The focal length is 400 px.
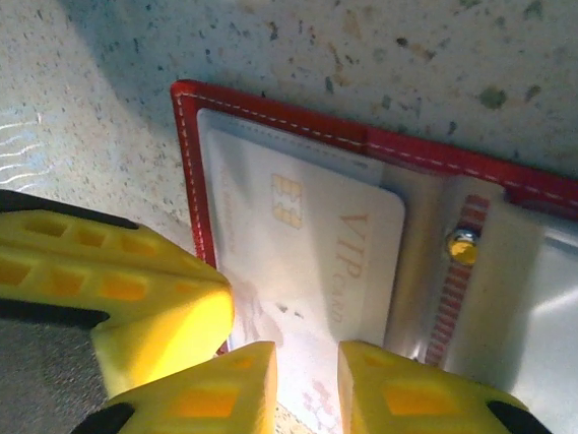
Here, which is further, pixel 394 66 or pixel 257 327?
pixel 257 327

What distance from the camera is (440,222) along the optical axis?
0.222 feet

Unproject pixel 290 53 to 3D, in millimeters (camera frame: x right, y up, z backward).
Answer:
(0, 34, -81)

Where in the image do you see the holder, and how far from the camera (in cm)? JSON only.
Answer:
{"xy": [279, 118], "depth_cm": 8.5}

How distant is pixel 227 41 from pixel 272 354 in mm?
71

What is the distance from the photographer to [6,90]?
9.34 inches

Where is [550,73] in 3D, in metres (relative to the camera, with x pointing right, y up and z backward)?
(0.035, 0.019, -0.052)

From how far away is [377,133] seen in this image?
2.79 inches

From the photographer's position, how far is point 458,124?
0.063 meters

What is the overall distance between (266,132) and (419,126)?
1.28 inches

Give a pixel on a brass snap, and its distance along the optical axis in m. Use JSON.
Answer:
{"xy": [463, 247], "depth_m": 0.066}

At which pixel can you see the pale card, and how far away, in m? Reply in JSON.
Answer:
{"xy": [320, 240], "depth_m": 0.086}

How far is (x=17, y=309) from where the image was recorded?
75 millimetres

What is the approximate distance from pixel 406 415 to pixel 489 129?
4.6 cm

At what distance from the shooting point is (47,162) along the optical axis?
238mm

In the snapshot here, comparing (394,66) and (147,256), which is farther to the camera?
(147,256)

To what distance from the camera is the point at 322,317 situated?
96 mm

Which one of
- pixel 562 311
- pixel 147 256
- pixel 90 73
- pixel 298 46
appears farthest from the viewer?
pixel 90 73

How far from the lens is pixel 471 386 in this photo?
0.067 m

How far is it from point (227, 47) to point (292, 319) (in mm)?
70
